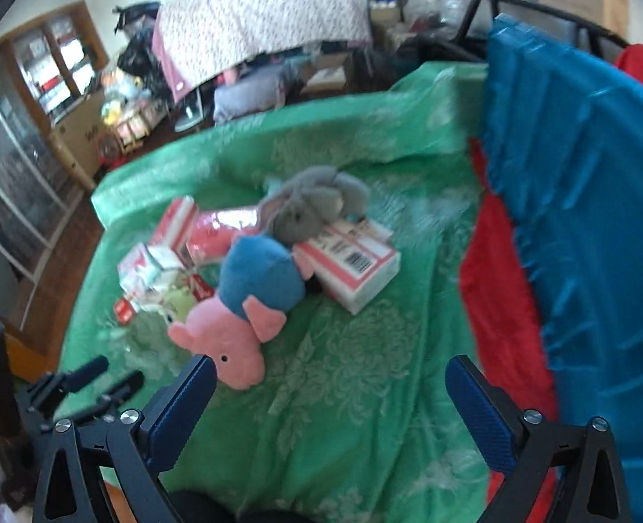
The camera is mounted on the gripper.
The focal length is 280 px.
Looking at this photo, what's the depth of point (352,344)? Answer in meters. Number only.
0.325
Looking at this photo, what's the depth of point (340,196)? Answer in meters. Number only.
0.361
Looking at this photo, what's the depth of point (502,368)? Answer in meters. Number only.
0.264
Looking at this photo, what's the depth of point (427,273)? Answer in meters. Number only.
0.359
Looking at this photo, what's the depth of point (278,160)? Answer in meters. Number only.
0.547
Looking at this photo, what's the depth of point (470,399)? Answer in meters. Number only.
0.080
